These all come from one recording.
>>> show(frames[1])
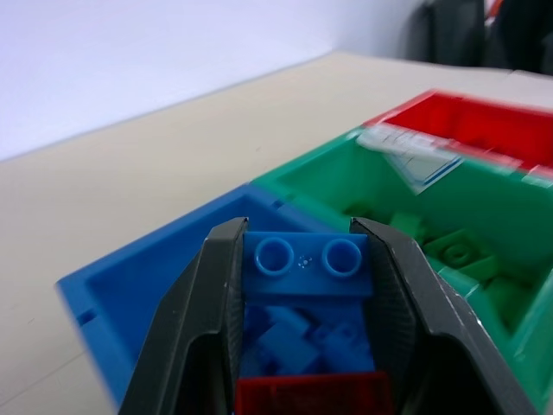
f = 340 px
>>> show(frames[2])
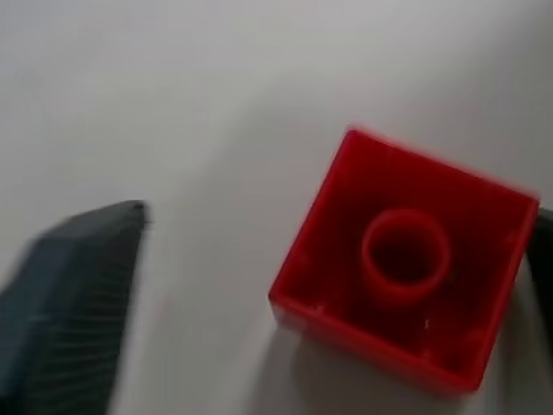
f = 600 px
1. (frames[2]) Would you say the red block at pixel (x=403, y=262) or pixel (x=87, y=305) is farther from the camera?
The red block at pixel (x=403, y=262)
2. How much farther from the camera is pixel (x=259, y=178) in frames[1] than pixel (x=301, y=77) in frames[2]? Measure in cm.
9.5 cm
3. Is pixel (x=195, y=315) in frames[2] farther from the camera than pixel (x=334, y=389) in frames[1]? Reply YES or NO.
YES
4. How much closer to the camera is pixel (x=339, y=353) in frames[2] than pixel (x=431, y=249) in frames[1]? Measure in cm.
13.3 cm
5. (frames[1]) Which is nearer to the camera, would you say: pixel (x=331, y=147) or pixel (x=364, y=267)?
Pixel (x=364, y=267)
